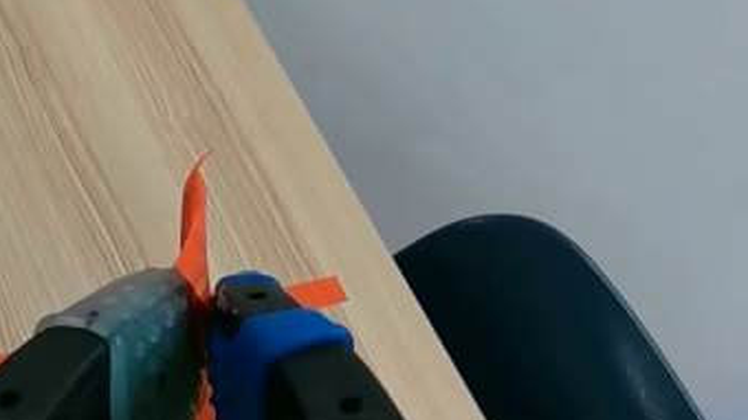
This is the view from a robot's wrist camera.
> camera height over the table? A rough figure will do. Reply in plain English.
The camera is 39 centimeters above the table.
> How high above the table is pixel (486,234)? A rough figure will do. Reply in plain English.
Measured up from the table, pixel (486,234) is at 4 centimeters.
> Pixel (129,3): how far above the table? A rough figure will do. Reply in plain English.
Pixel (129,3) is 0 centimeters above the table.
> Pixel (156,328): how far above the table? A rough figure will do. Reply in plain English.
Pixel (156,328) is 30 centimeters above the table.
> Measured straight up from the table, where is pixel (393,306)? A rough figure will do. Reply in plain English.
Measured up from the table, pixel (393,306) is at 0 centimeters.
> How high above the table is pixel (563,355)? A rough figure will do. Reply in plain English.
Relative to the table, the height of pixel (563,355) is 4 centimeters.
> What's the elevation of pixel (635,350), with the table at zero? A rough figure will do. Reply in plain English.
Relative to the table, the height of pixel (635,350) is 7 centimeters.
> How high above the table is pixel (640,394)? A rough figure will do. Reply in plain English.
Relative to the table, the height of pixel (640,394) is 6 centimeters.
